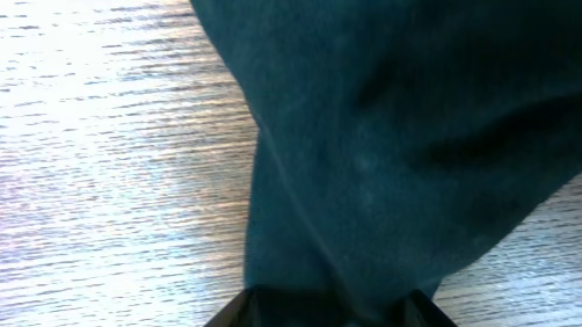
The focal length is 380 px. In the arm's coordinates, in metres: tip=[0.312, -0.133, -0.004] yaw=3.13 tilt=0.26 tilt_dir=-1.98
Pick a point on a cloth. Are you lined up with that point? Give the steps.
Cloth: at (446, 81)
Going straight down, the gripper lands at: (330, 301)
Error right in the image ≈ 0.022 m
Error up in the image ≈ 0.055 m
Image right, in the arm's axes = (cos(yaw), sin(yaw)) = (cos(3.13), sin(3.13)) = (-1.000, 0.012)
Image up, in the arm's axes = (-sin(yaw), cos(yaw)) = (-0.012, -1.000)
Move = error right × image right + error up × image up = 0.022 × (-1.000, 0.012) + 0.055 × (-0.012, -1.000) = (-0.023, -0.055) m
Target = tip + move = (0.312, -0.133) + (-0.023, -0.055) = (0.289, -0.188) m
Length of the move = √((-0.023)² + (-0.055)²) = 0.060 m
Lined up (within 0.02 m)? 0.060 ≥ 0.02, so no
